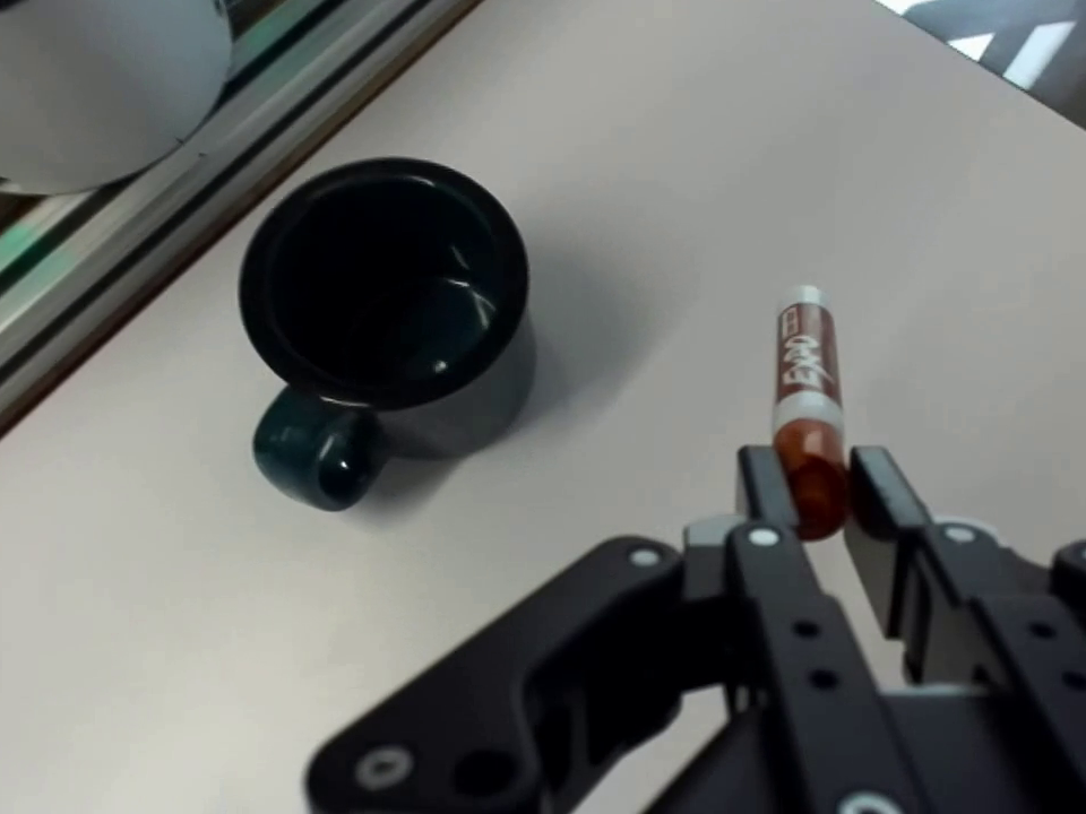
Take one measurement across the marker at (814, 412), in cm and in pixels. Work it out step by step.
Real size ≈ 1.5 cm
Edge pixels: (773, 415), (843, 411)
Size in the image = sqrt((843 - 773)^2 + (415 - 411)^2) = 70 px
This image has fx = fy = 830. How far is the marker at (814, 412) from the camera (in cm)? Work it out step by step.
Distance = focal length * real size / size in the image = 830 * 1.5 / 70 = 17.8 cm
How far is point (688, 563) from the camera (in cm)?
12.9
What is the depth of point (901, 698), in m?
0.095
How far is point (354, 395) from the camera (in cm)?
28.4
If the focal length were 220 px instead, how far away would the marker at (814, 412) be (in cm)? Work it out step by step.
Distance = focal length * real size / size in the image = 220 * 1.5 / 70 = 4.7 cm
